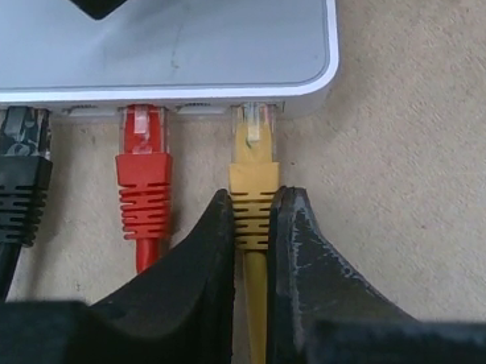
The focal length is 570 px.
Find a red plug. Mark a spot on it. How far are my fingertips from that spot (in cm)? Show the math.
Where the fingertips would meet: at (264, 199), depth ≈ 14.8 cm
Red plug: at (144, 164), depth ≈ 14.2 cm
Ahead = object depth − fingertip depth = 14.2 − 14.8 = -0.6 cm
Right of the fingertips ≈ -3.0 cm
Down from the fingertips ≈ -1.0 cm
Distance = √(ahead² + right² + down²) = √((-0.6)² + (-3.0)² + (-1.0)²) = 3.2 cm
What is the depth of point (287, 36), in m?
0.145
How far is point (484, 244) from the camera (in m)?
0.156
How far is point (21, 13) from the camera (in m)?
0.143
